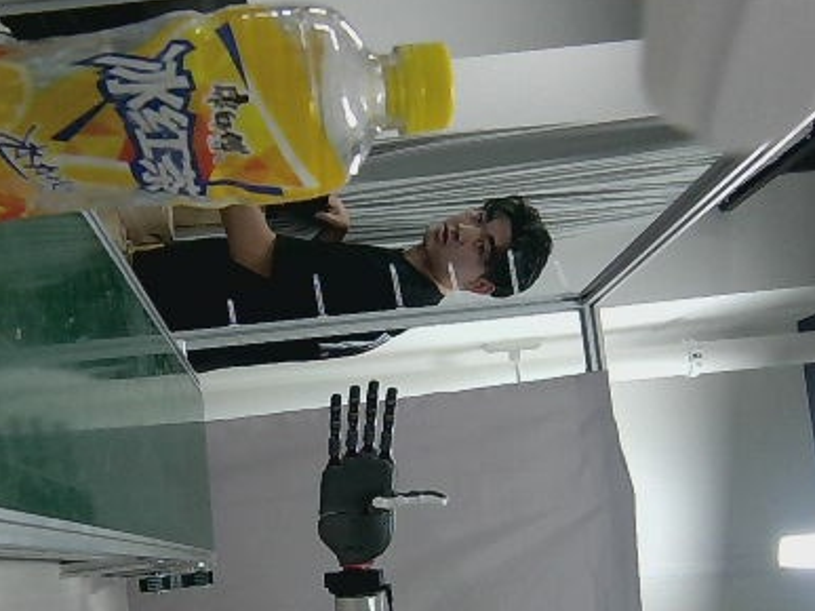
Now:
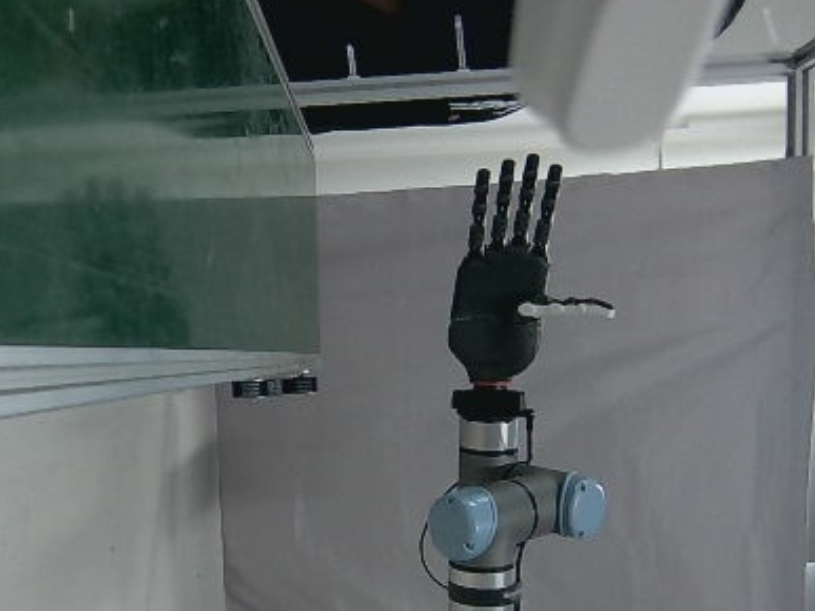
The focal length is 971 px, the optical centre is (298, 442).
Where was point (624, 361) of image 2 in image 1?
[477, 544]
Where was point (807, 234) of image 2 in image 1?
[611, 432]
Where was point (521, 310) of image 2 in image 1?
[374, 503]
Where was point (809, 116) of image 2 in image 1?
[599, 339]
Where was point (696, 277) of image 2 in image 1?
[526, 471]
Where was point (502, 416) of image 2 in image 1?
[366, 591]
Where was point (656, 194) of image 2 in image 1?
[486, 406]
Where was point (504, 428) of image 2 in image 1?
[371, 603]
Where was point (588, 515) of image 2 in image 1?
out of view
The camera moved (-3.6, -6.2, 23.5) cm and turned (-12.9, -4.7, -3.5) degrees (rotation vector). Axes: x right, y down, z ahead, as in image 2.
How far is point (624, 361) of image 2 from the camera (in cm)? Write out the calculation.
In image 1: (477, 544)
Lens distortion: small
Without the rotation = (477, 544) rotated by (12.9, 4.7, 3.5) degrees = (561, 338)
Parallax in x = 561 - 624 = -63 px
Pixels from centre = 561 - 298 = 263 px
Depth = (focal length × move right - pixels from centre × move ahead) / parallax = (971 × (-3.6) - 263 × 23.5) / (-63) = (-3495.6 - 6180.5) / (-63) = -9676.1 / (-63) = 153.6 cm
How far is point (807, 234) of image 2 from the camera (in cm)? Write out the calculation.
In image 1: (611, 432)
Lens distortion: small
Without the rotation = (611, 432) rotated by (12.9, 4.7, 3.5) degrees = (718, 228)
Parallax in x = 718 - 807 = -89 px
Pixels from centre = 718 - 298 = 420 px
Depth = (focal length × move right - pixels from centre × move ahead) / parallax = (971 × (-3.6) - 420 × 23.5) / (-89) = (-3495.6 - 9870) / (-89) = -13365.6 / (-89) = 150.2 cm
